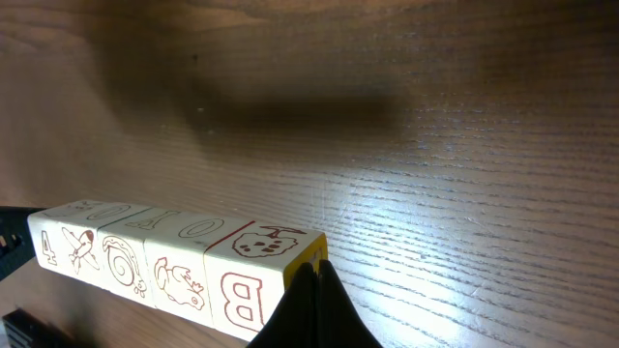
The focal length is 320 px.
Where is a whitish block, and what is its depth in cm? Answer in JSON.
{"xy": [252, 262], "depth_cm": 9.6}
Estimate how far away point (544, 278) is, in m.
0.145
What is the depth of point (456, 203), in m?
0.155
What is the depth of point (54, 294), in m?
0.413
